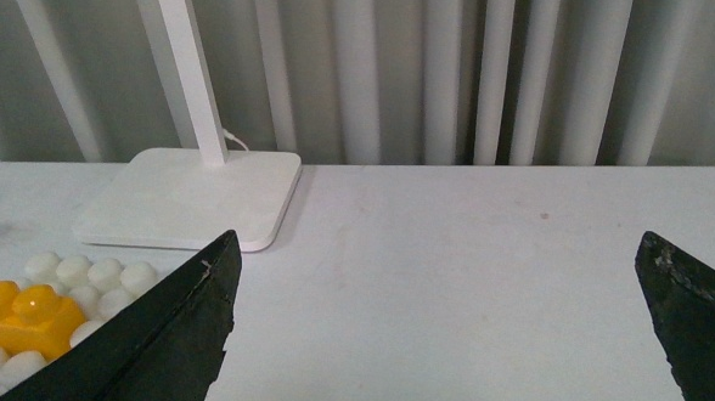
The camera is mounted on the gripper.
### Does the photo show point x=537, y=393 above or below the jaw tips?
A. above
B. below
B

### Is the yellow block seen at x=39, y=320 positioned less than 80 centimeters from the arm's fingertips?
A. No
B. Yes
B

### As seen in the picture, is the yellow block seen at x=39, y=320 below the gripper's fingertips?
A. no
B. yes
B

